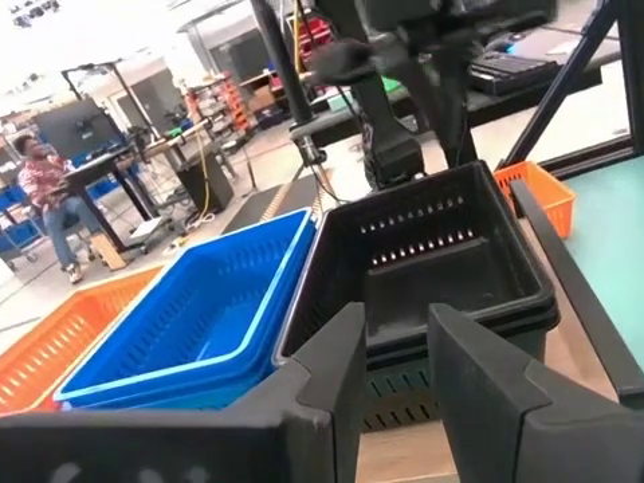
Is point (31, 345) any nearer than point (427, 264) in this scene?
No

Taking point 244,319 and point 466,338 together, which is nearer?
point 466,338

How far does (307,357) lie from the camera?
0.249ft

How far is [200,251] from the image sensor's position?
13.88 inches

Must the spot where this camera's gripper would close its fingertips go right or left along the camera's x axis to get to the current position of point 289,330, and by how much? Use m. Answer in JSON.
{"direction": "left", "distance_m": 0.035}

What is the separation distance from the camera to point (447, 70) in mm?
313

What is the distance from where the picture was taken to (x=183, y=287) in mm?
327

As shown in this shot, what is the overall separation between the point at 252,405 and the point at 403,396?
180mm

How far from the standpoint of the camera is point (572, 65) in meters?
0.562

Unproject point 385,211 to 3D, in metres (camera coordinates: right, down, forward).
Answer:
(0.047, -0.022, 0.315)

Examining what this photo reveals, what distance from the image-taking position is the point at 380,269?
1.065 feet

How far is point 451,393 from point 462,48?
0.284 meters

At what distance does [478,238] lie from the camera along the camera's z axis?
1.001 ft

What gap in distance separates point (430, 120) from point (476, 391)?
29.3 centimetres

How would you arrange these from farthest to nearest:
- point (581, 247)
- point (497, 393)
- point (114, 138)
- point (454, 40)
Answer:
1. point (114, 138)
2. point (581, 247)
3. point (454, 40)
4. point (497, 393)

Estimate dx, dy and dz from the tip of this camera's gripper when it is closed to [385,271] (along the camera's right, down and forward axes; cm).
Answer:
(2.9, 0.3, 21.3)

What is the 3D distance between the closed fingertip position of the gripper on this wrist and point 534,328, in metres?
0.106

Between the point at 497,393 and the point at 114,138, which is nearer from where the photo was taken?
the point at 497,393

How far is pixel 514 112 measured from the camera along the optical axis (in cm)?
95.0

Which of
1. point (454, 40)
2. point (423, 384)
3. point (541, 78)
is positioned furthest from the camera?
point (541, 78)

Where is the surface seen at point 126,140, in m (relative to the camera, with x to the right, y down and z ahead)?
(-1.747, -0.911, 4.062)

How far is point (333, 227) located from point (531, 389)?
254mm

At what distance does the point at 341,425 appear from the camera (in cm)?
6.8

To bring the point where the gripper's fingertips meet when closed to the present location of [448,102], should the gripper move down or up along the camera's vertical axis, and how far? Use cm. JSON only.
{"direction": "up", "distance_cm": 12.5}

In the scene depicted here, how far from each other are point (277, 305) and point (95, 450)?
7.80 inches

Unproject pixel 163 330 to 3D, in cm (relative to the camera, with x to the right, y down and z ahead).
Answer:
(-10.6, 6.0, 29.9)

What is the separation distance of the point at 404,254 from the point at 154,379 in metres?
0.186
